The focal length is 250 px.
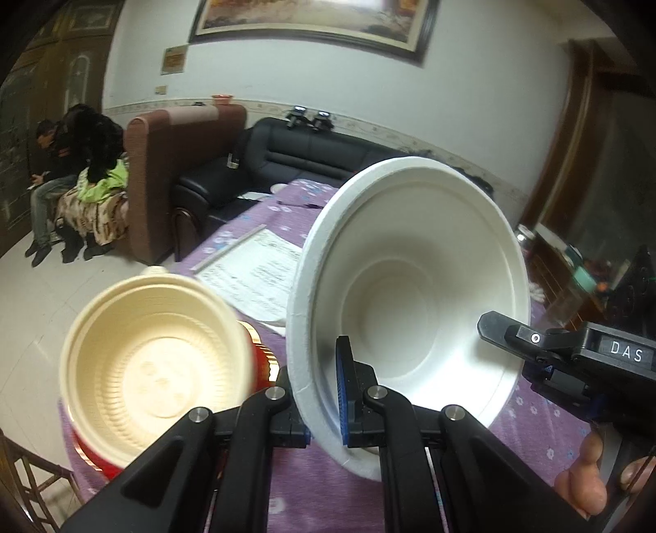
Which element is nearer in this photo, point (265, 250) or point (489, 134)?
point (265, 250)

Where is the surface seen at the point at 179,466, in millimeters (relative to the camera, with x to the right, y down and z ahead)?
(-37, 48, 42)

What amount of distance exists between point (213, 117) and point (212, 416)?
1671 millimetres

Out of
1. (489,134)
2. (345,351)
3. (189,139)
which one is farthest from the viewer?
(489,134)

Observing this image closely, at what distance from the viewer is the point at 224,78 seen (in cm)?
142.1

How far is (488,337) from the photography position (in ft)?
0.424

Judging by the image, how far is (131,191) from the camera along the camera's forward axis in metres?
1.000

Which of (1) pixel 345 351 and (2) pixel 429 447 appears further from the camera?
(1) pixel 345 351

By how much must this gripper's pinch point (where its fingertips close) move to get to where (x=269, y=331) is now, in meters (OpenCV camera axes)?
(-0.071, 0.035, 0.185)

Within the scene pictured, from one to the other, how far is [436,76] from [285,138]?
3.803 feet

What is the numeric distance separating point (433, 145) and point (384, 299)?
71.22 inches

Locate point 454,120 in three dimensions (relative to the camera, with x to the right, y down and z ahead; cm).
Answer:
(92.0, -111.0, 136.0)

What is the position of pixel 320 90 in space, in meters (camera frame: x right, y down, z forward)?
(-0.029, -1.320, 1.425)

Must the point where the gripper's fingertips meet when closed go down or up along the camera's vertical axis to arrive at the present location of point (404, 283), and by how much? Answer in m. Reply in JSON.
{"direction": "up", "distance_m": 0.031}

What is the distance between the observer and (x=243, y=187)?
4.714 ft

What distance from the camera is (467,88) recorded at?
1191 millimetres

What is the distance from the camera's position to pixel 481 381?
0.131 m

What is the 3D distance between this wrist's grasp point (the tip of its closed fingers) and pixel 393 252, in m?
0.068

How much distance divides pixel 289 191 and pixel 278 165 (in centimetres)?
97.1

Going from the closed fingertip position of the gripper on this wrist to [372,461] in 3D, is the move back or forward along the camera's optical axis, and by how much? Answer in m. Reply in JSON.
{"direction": "back", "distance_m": 0.047}

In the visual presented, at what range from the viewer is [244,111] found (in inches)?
60.27

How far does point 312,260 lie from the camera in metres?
0.091

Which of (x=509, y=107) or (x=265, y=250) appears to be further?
(x=509, y=107)

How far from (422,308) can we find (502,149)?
2.008 metres

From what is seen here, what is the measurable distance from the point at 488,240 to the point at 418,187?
0.210 feet

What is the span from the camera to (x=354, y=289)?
0.473ft

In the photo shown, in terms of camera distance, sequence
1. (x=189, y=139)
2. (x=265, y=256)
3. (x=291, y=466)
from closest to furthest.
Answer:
(x=291, y=466) < (x=265, y=256) < (x=189, y=139)
